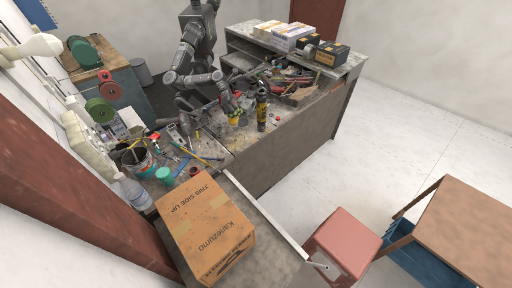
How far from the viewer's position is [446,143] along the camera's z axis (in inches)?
84.33

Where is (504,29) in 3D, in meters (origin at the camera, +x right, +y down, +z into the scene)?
(2.360, -1.087, 1.863)

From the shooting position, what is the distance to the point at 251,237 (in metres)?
0.72

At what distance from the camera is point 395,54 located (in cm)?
261.1

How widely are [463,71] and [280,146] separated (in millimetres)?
2437

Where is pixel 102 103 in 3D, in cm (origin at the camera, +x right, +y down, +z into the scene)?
(-95.1, -25.1, 121.5)

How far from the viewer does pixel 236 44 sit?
206.5cm

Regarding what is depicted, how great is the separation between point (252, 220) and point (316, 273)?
0.86 meters

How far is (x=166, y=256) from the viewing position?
0.74 meters

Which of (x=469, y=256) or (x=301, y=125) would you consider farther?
(x=301, y=125)

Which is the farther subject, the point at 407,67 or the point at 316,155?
the point at 407,67

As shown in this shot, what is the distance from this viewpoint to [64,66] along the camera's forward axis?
1.76 m

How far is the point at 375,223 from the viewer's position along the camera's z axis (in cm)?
158.6

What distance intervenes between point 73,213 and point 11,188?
0.323ft

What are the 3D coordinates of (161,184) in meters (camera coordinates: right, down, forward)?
(-0.457, 0.196, 0.949)

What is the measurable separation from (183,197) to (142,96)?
1678 millimetres

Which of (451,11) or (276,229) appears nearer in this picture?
(276,229)

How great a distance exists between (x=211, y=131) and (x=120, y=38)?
260.7cm

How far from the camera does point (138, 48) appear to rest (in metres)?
2.90

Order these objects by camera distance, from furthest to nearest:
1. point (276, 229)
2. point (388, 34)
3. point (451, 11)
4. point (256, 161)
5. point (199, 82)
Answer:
point (388, 34) → point (451, 11) → point (256, 161) → point (199, 82) → point (276, 229)

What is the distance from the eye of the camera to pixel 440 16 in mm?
2131

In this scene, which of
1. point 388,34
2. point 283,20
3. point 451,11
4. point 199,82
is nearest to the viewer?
point 199,82

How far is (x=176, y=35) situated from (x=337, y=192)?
10.744 ft
